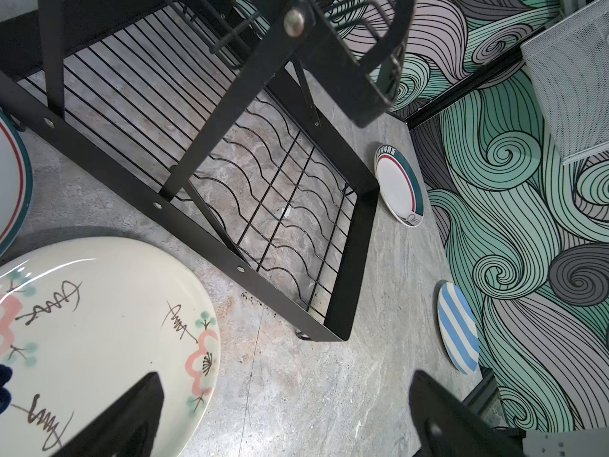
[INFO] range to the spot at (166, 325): 24.3 cm
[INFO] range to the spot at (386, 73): 11.8 cm
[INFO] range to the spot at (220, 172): 33.1 cm
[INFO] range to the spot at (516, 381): 70.2 cm
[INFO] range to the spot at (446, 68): 72.6 cm
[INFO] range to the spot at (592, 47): 57.8 cm
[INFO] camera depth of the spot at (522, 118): 70.5 cm
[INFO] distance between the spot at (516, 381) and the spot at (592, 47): 72.8 cm
